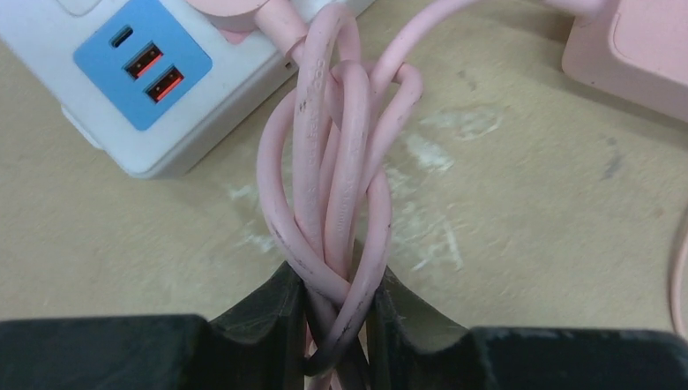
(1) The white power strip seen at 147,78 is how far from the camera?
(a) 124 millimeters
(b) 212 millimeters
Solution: (a) 124 millimeters
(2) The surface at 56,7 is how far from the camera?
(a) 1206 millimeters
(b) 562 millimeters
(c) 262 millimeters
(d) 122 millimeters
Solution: (d) 122 millimeters
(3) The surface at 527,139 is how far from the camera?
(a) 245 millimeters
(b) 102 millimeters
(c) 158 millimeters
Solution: (c) 158 millimeters
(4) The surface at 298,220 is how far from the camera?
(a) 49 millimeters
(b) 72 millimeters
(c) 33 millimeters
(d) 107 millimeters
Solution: (d) 107 millimeters
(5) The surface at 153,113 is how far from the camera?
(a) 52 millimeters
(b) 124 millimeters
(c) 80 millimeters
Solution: (b) 124 millimeters
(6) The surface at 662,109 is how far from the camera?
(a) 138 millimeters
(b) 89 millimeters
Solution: (a) 138 millimeters
